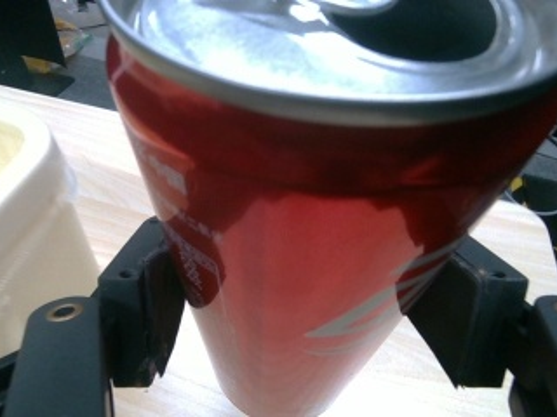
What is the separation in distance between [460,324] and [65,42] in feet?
6.598

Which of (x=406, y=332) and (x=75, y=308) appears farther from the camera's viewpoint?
(x=406, y=332)

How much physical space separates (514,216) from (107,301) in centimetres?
36.2

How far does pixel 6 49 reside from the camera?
1291 millimetres

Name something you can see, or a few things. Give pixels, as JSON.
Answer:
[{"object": "red drink can", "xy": [307, 216]}]

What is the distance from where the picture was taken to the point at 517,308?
72 mm

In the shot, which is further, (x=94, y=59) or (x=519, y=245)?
(x=94, y=59)

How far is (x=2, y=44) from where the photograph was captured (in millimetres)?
1276

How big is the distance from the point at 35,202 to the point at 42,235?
1.9 centimetres

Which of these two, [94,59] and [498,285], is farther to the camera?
[94,59]

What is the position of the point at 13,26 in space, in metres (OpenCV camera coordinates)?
(-0.926, -0.635, 1.258)

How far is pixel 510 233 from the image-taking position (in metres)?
0.328

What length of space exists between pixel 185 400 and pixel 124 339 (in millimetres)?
175

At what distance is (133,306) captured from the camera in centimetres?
6.9

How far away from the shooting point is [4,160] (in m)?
0.171

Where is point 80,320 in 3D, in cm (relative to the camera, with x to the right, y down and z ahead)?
(-3.2, 1.8, 6.0)

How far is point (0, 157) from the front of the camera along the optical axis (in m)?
0.170

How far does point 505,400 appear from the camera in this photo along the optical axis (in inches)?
9.36
